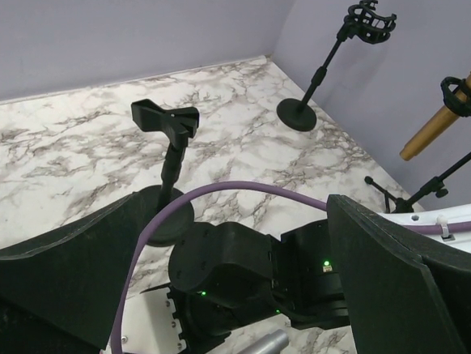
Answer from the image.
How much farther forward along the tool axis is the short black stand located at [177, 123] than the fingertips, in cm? 18.2 centimeters
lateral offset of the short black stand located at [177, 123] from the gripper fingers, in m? Left: 0.075 meters
